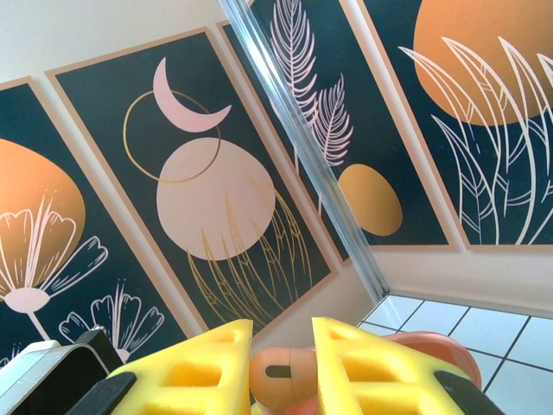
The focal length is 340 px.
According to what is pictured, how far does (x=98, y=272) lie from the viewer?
23.22 inches

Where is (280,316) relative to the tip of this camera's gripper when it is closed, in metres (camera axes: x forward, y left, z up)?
(0.654, -0.007, -0.197)

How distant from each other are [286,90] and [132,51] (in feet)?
1.070

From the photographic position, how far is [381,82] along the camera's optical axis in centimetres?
58.7

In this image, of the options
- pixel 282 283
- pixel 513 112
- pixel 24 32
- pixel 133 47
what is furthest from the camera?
pixel 282 283

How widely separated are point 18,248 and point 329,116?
613 mm

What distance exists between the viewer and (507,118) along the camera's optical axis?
46.5cm

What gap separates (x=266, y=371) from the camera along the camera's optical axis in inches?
3.53

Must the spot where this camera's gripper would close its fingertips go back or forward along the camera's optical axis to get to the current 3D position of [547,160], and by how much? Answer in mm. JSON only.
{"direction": "forward", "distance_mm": 361}

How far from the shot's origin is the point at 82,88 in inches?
23.70

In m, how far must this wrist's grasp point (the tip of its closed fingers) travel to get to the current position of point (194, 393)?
0.039

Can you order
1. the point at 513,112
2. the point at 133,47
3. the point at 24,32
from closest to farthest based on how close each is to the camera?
the point at 513,112
the point at 24,32
the point at 133,47

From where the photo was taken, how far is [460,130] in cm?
52.5

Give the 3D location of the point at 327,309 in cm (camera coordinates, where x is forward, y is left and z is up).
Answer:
(80.4, -12.0, -23.1)

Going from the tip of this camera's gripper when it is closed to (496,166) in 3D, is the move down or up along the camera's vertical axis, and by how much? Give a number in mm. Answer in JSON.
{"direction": "up", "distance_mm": 102}

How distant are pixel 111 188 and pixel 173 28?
0.353 m

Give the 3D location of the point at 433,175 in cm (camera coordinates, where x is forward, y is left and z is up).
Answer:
(60.0, -27.7, 6.4)

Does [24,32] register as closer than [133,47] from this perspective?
Yes

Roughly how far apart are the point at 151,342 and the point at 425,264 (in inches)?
22.41

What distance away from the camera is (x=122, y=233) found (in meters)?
0.613

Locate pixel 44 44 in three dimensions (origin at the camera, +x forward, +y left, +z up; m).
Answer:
(0.580, 0.398, 0.286)

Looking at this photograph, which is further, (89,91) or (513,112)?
(89,91)

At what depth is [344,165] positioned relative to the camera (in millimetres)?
765

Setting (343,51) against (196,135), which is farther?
(196,135)

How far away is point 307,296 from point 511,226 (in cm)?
42.7

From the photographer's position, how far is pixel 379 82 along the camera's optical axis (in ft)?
1.936

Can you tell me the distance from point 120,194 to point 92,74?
0.726 feet
